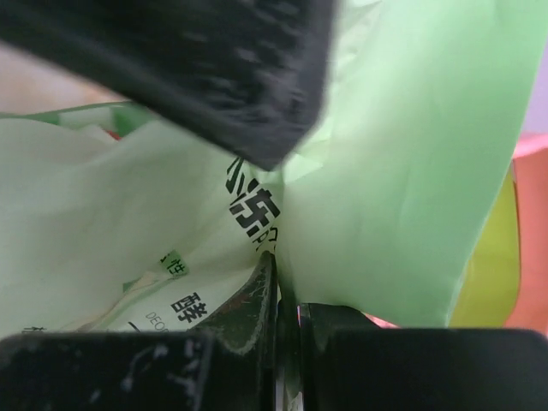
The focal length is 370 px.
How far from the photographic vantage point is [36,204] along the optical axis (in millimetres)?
162

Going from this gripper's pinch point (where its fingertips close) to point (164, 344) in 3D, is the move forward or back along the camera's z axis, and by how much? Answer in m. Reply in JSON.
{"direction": "back", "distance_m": 0.114}

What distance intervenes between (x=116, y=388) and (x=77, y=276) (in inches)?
6.08

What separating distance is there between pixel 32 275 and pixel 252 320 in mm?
127

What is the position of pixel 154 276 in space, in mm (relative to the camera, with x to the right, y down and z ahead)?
(-52, 31, 166)

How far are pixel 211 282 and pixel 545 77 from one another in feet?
1.863

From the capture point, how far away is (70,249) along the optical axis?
0.547ft

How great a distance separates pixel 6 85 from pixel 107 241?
134mm

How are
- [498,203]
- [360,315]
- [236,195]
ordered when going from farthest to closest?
[498,203], [236,195], [360,315]

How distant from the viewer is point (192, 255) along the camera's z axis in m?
0.160

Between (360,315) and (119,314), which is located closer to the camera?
(360,315)

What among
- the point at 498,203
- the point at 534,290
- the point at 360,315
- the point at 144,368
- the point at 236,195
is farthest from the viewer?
the point at 498,203

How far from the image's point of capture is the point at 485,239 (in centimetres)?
55.2

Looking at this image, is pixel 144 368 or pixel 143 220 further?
pixel 143 220

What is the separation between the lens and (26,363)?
34 mm

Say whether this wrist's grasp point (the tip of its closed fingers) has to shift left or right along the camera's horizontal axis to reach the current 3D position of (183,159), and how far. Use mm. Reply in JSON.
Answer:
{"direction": "left", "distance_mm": 48}

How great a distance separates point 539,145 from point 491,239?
0.202m

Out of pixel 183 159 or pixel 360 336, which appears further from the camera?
pixel 183 159

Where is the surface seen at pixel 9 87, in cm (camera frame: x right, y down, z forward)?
(-15.5, -6.9, 23.0)

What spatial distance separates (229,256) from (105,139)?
0.243ft

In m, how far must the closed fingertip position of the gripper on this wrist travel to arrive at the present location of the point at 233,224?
0.028

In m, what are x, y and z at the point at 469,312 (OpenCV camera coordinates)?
(0.285, 0.155, 0.514)

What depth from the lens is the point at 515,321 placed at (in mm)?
467

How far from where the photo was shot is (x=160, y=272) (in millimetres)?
166

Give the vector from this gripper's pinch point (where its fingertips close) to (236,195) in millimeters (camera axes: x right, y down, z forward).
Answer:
(-23, -25, 2)

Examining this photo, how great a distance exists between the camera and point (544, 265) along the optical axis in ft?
1.588

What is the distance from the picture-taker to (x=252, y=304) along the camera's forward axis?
0.091 metres
